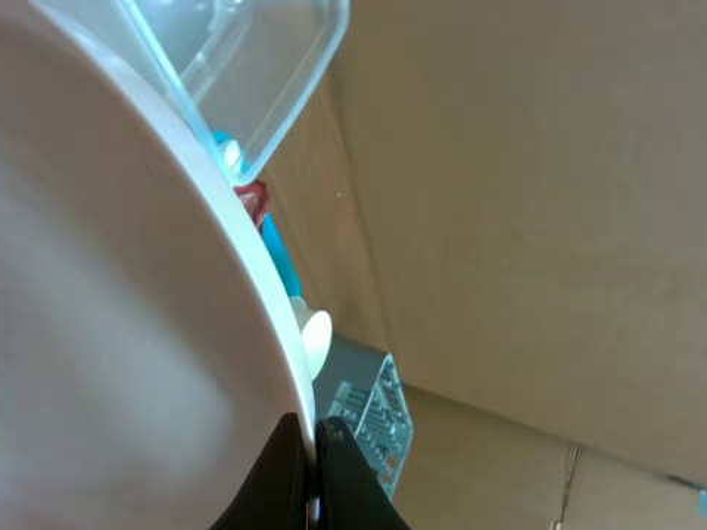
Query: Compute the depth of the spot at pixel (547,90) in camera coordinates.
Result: 49.0 cm.
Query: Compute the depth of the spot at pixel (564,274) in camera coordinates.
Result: 70.7 cm.
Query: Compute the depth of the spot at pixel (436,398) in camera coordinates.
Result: 132.9 cm.
